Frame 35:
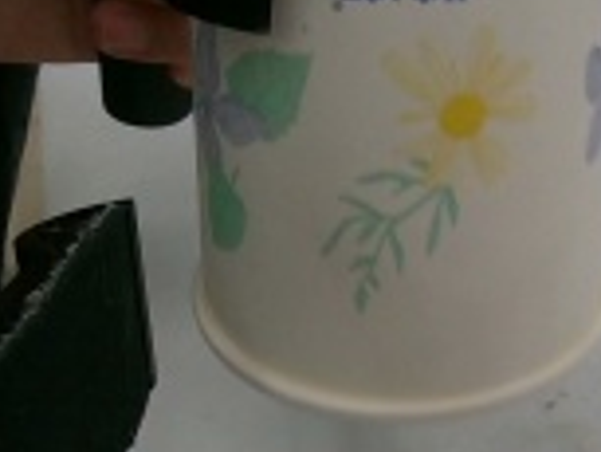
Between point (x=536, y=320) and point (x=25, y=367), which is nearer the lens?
point (x=25, y=367)
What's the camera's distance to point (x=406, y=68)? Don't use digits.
ten centimetres
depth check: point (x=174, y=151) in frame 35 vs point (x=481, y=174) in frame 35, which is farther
point (x=174, y=151) in frame 35
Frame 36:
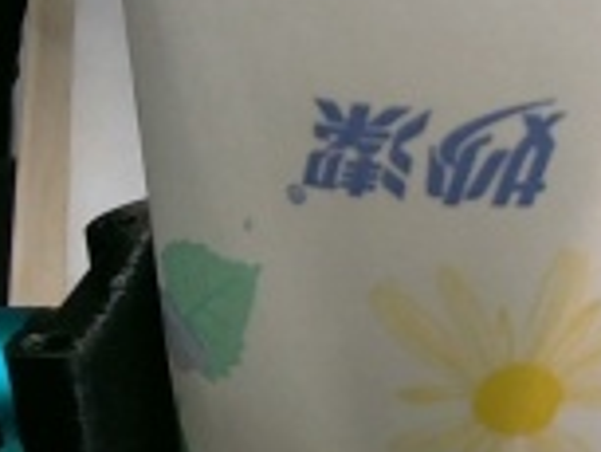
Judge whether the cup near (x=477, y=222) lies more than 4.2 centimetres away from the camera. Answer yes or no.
yes
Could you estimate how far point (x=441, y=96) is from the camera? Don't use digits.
six centimetres
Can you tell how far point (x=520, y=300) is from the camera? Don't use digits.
seven centimetres
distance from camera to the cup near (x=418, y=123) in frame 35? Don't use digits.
ten centimetres
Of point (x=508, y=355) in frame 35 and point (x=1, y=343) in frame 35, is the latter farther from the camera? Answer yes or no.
no
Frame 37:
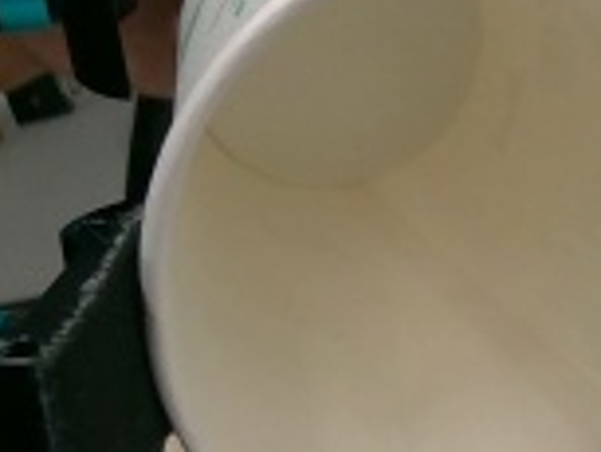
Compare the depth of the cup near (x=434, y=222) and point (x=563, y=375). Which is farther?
the cup near (x=434, y=222)
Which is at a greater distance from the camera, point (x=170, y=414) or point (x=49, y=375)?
point (x=170, y=414)
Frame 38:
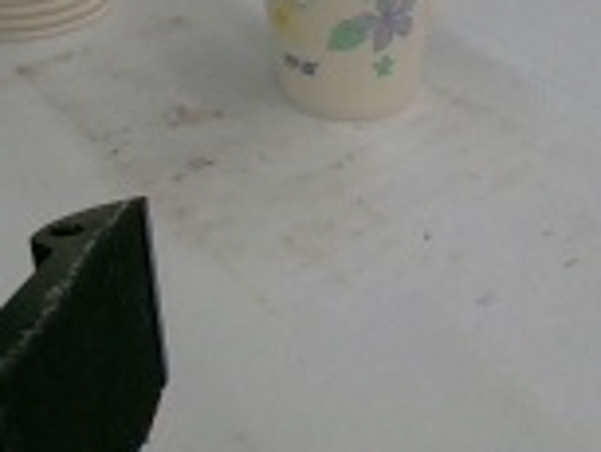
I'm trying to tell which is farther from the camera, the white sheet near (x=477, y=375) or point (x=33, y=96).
point (x=33, y=96)
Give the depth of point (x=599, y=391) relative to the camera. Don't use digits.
twenty-one centimetres
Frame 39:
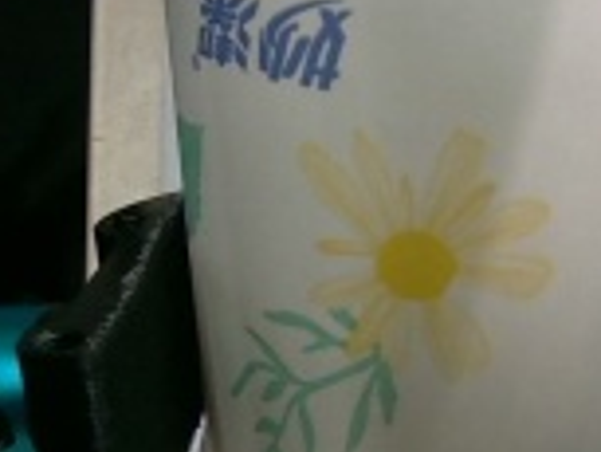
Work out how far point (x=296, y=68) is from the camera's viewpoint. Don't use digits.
seven centimetres
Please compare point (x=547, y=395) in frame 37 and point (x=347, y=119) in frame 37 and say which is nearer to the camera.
point (x=547, y=395) in frame 37
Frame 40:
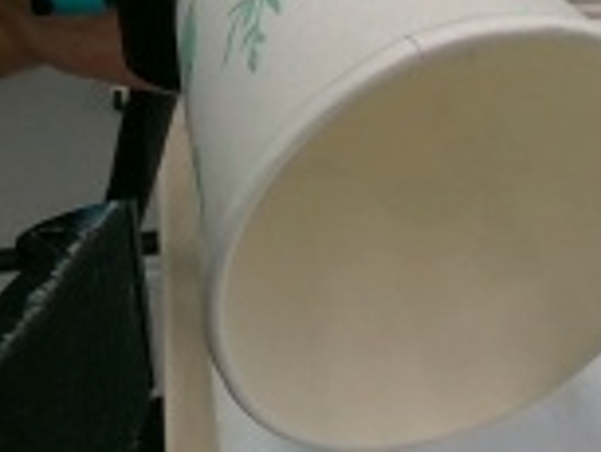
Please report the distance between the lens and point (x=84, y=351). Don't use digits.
nine centimetres
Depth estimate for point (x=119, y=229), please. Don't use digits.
ten centimetres
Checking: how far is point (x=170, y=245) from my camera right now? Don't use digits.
thirty-seven centimetres
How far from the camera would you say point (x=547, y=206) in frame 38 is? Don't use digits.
twenty-seven centimetres
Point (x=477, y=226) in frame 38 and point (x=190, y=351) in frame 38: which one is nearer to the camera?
point (x=190, y=351) in frame 38
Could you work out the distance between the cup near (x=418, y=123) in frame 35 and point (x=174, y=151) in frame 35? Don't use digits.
thirty centimetres
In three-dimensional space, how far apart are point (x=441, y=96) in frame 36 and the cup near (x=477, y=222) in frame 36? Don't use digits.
one centimetre
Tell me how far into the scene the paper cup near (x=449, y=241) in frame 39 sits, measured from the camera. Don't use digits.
six centimetres
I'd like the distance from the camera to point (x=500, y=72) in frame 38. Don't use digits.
thirty-four centimetres
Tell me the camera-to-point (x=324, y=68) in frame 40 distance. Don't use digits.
nine centimetres
